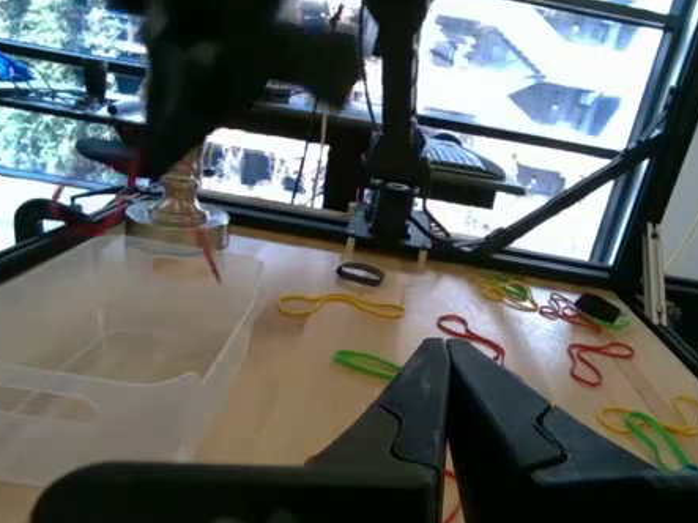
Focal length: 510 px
proximity winner the spot at pixel (188, 123) vs the spot at pixel (400, 433) ... the spot at pixel (400, 433)
nearer of the spot at pixel (591, 341) and the spot at pixel (588, 468) ... the spot at pixel (588, 468)
the spot at pixel (380, 181) depth value ... 0.72m
real distance the spot at pixel (400, 433) to the spot at pixel (355, 389) ... 0.36m
the spot at pixel (188, 123) to the spot at pixel (591, 341) straight line ... 0.49m
nearer the camera, the spot at pixel (355, 389) or the spot at pixel (35, 35) ... the spot at pixel (355, 389)
